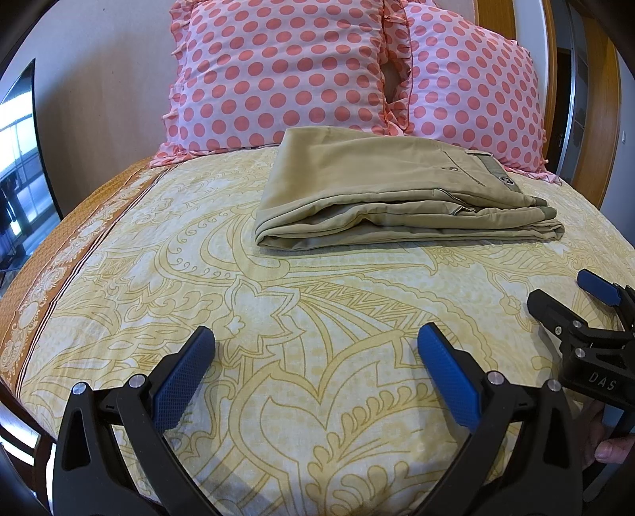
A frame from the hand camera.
depth of the surface at [476, 139]
(in centimeters) Roughly is fine.
Estimated at 37 cm.

Give the depth of the surface at [478, 195] relative to the camera. (in centimeters) Roughly is fine.
Its depth is about 17 cm.

From this vantage point, how far off is the surface at [149, 168], in centimeters? Roughly is fine.
The camera is 38 cm from the surface at [149, 168].

Depth estimate for the surface at [151, 279], please. (in centimeters) Roughly is fine.
15 cm.

distance camera the surface at [264, 265]
(in centimeters) Roughly is fine.
16 cm, roughly.

Depth to the surface at [508, 341], please. (in centimeters) Roughly is fine.
About 10 cm from the camera.

